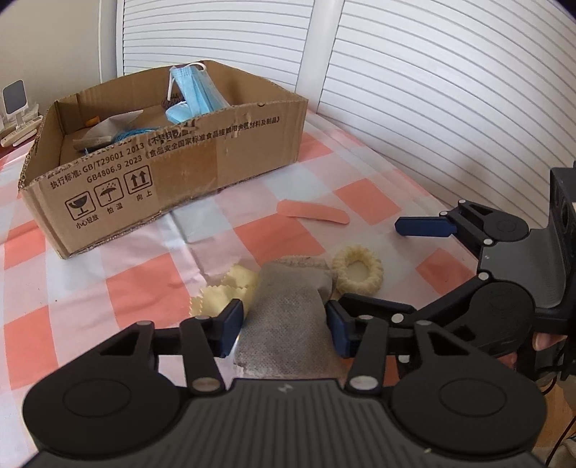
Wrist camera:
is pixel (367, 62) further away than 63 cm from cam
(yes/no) no
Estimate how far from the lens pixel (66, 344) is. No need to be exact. 13 cm
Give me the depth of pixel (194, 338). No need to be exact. 8 cm
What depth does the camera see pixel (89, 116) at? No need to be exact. 28 cm
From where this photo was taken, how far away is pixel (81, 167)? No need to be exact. 13 cm
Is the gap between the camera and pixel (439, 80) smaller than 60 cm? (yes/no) yes
